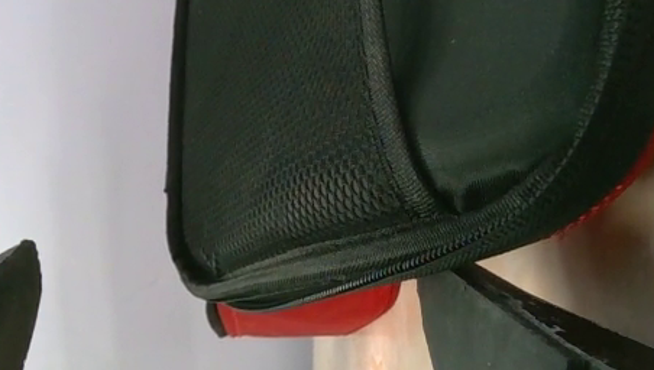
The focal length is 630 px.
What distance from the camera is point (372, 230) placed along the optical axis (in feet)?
0.464

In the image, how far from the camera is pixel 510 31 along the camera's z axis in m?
0.111

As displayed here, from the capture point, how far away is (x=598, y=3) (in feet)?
0.319

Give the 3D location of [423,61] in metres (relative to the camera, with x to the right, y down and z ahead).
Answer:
(0.019, -0.025, 0.131)

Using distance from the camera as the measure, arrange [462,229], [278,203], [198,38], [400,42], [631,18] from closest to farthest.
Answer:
[631,18], [462,229], [400,42], [278,203], [198,38]

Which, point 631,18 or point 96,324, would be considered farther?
point 96,324

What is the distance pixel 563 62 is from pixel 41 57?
65.8cm

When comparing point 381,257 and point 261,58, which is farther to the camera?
point 261,58

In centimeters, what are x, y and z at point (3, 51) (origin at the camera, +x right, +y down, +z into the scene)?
(-35.3, -14.6, 63.9)

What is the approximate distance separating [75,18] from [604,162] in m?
0.649

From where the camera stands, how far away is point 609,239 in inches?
4.95

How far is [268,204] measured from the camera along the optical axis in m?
0.189

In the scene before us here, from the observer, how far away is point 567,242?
0.141m

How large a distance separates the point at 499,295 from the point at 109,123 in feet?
2.064

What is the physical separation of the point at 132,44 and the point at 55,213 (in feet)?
0.704

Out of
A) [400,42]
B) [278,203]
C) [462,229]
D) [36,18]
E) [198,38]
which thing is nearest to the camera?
[462,229]

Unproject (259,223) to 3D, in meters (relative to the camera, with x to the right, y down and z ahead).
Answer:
(-0.021, 0.012, 0.193)

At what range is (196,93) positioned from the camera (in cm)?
25.9

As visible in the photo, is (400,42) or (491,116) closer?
(491,116)

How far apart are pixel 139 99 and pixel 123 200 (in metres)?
0.118

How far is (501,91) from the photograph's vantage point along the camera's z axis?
112mm

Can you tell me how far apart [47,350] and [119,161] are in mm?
257

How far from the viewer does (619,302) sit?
123 mm
